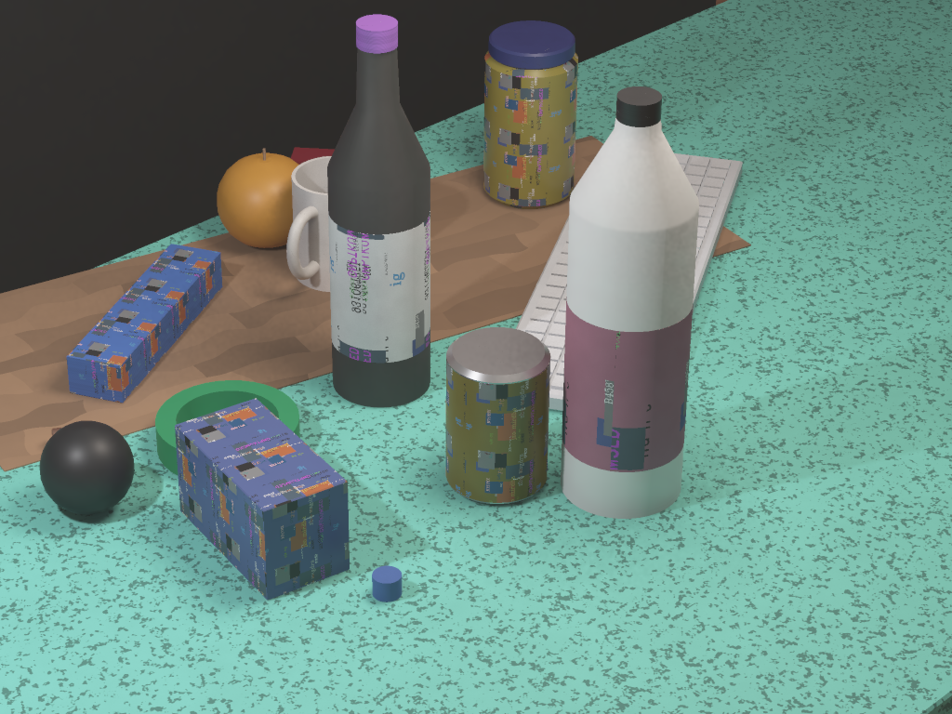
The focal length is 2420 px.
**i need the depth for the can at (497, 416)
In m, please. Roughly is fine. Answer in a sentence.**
The camera sees the can at (497, 416) at a depth of 1.7 metres.

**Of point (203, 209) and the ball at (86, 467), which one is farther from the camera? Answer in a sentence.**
Checking the ball at (86, 467) against point (203, 209), the farther from the camera turns out to be point (203, 209).

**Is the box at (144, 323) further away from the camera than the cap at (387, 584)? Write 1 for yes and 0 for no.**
1

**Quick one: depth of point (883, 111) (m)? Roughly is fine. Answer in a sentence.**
Point (883, 111) appears at a camera distance of 2.3 metres.

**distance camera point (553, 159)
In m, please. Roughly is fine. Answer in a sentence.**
The picture puts point (553, 159) at a depth of 2.1 metres.

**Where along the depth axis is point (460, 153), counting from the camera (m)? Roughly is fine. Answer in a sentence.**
From the lens, point (460, 153) is about 2.2 metres away.

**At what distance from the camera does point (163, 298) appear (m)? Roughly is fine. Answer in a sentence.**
Point (163, 298) has a depth from the camera of 1.9 metres.

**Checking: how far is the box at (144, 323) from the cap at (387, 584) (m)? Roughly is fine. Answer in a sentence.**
Taking depth into account, the box at (144, 323) and the cap at (387, 584) are 0.4 metres apart.

